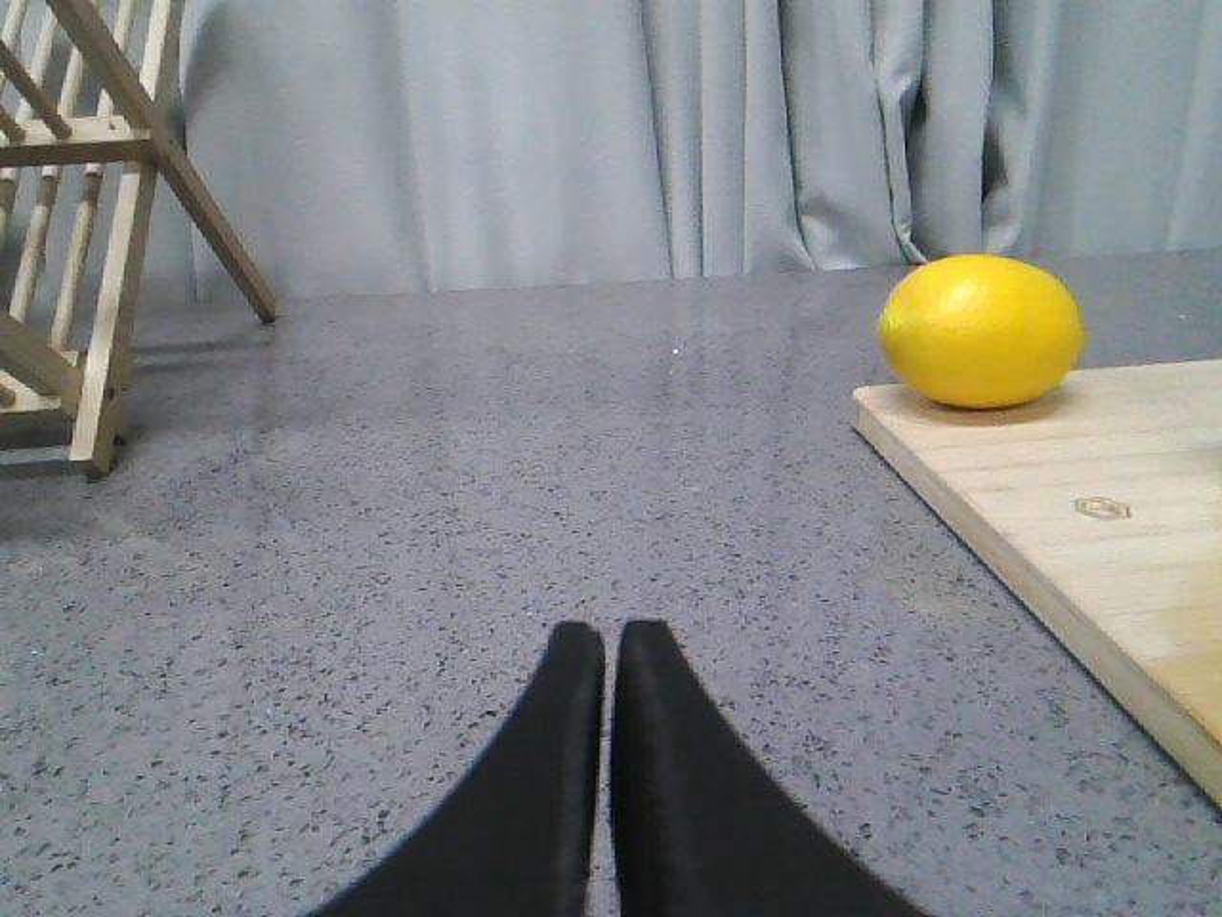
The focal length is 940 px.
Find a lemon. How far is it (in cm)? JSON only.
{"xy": [982, 331], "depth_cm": 37.1}
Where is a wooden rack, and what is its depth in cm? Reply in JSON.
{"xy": [88, 230], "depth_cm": 50.0}
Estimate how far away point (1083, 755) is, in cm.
23.7
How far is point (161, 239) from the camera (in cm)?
73.3
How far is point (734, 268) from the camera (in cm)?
76.6
